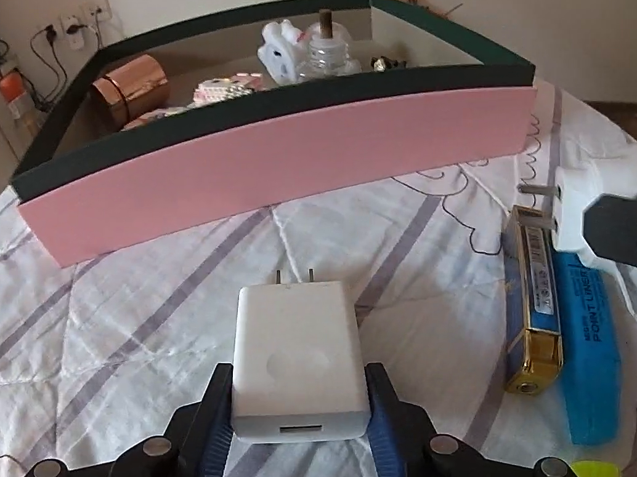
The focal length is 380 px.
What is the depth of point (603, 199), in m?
0.083
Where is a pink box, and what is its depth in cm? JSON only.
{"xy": [279, 179], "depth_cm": 17.2}
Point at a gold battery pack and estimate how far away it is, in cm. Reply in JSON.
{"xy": [535, 302], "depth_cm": 11.3}
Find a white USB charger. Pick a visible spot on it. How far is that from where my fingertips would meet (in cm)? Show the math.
Where the fingertips would meet: at (294, 375), depth ≈ 13.1 cm
White USB charger: at (297, 345), depth ≈ 11.1 cm
Forward = object depth − fingertip depth = 11.1 − 13.1 = -2.0 cm
Right of the fingertips ≈ 0.1 cm
Down from the fingertips ≈ -1.4 cm
Straight-line distance = √(forward² + right² + down²) = √((-2.0)² + 0.1² + (-1.4)²) = 2.4 cm
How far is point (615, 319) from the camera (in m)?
0.117
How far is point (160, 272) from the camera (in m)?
0.162
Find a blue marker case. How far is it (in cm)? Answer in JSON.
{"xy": [591, 350], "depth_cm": 10.2}
